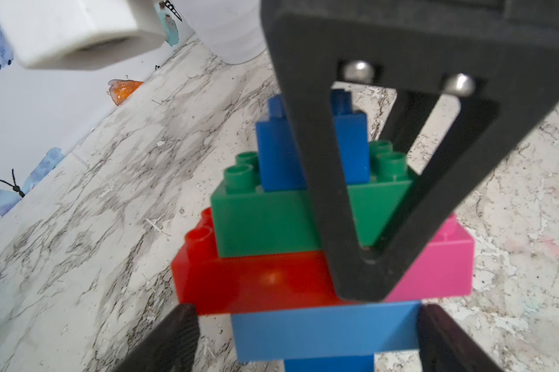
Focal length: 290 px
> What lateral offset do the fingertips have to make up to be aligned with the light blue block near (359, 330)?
right: 1.8 cm
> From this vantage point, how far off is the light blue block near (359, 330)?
9.3 cm
